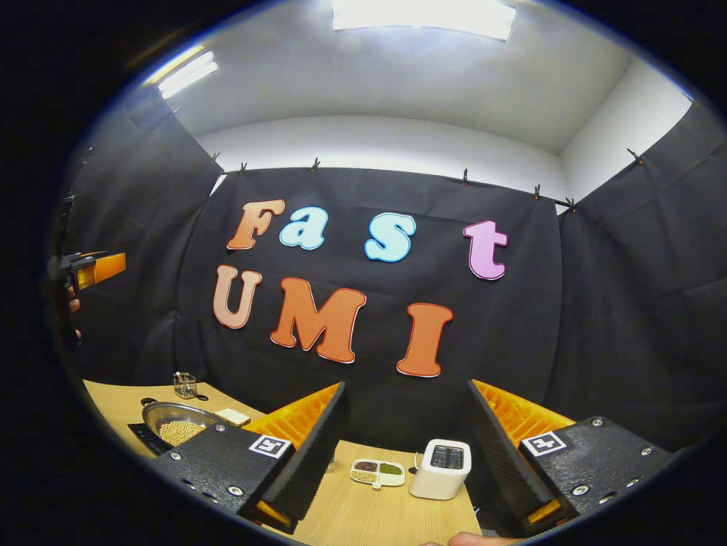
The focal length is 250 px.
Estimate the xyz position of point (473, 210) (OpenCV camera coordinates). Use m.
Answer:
(0.471, -0.317, 0.949)

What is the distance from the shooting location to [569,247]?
0.778 metres

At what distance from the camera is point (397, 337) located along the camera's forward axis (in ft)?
2.761

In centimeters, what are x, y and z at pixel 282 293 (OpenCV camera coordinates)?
(-34.3, 9.2, 97.1)

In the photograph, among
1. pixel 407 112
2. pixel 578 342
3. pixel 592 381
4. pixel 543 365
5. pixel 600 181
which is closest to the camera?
pixel 592 381

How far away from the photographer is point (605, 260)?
55.7cm

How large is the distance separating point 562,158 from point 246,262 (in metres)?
2.634

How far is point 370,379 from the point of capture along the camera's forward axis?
80.9 centimetres

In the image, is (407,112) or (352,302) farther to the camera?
(407,112)

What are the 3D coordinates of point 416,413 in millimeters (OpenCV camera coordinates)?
(170, 590, 741)

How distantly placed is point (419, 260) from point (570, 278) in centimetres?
65.7

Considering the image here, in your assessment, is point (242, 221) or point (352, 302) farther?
point (242, 221)

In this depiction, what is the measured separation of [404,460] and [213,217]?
1.623 metres

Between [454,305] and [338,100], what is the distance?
230.4 centimetres

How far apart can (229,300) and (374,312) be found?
68.9cm

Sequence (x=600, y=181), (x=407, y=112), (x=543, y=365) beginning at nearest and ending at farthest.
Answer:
(x=543, y=365) < (x=600, y=181) < (x=407, y=112)

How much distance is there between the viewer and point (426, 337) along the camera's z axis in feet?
2.693

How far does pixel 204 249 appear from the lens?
1.150 meters

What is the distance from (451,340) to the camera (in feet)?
2.635

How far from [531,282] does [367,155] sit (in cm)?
156.3

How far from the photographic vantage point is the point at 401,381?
0.789 meters

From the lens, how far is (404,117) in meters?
1.848
